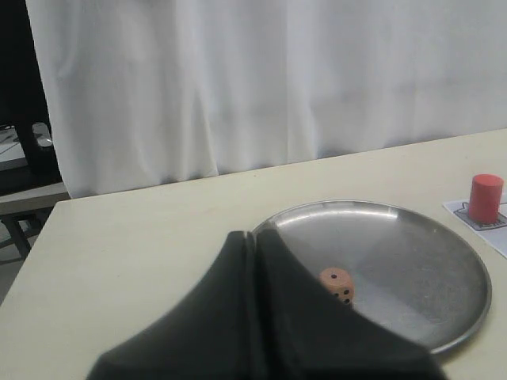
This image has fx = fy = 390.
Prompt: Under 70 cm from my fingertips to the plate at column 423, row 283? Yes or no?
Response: yes

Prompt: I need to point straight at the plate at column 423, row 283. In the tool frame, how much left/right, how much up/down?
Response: right: 17.2 cm, then down: 17.3 cm

